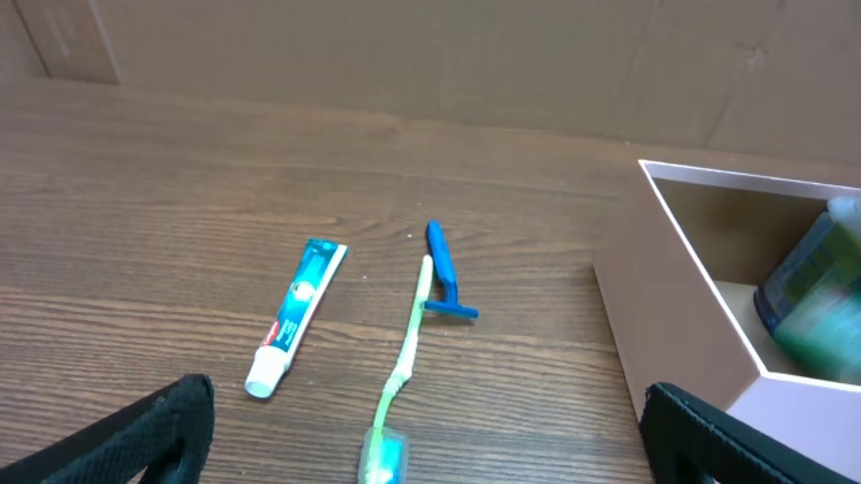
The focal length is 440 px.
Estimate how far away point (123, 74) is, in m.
0.580
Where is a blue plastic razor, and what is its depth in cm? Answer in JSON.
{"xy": [447, 307], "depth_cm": 31.4}
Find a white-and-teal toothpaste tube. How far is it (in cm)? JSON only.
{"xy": [324, 256], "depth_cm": 34.1}
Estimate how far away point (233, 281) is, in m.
0.328
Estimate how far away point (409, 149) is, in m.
0.522
